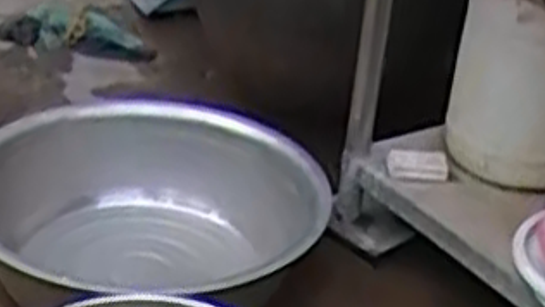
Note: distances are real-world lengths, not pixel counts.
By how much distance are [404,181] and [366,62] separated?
0.22 metres

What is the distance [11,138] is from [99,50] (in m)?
0.58

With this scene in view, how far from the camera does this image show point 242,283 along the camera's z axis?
1.72m

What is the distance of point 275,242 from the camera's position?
2053 millimetres

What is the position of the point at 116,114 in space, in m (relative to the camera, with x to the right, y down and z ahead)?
(-0.294, -0.074, 2.022)

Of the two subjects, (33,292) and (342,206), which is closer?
(33,292)

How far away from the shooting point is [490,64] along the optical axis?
1886 millimetres

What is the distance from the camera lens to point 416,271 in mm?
2066

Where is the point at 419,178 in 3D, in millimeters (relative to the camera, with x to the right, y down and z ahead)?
(260, 45, 1950)

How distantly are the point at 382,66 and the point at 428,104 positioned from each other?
0.15 metres

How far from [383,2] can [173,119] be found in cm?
44.1

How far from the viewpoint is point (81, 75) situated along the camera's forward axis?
2.46 m

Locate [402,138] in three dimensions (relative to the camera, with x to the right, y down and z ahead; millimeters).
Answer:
(241, -27, 2044)

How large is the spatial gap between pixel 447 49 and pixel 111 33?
957 millimetres

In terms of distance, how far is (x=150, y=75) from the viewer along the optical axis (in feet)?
8.39

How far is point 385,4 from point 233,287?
538mm

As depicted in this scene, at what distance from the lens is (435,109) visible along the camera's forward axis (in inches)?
79.93

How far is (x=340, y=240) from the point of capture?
2.06m

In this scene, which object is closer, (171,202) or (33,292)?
(33,292)

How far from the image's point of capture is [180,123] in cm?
199.9
